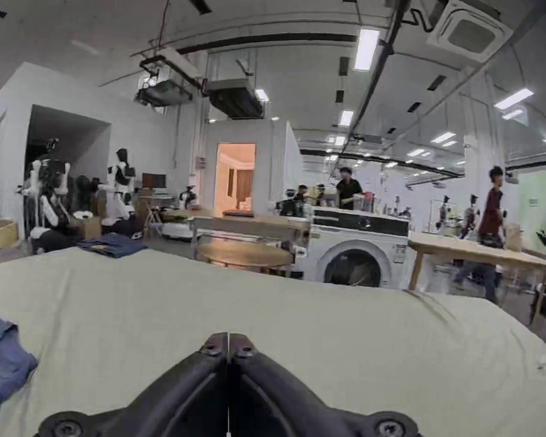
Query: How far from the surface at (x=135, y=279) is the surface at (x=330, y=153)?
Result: 8.57 m
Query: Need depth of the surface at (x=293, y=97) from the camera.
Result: 8.43 m
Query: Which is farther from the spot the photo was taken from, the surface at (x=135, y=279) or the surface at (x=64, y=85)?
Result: the surface at (x=64, y=85)
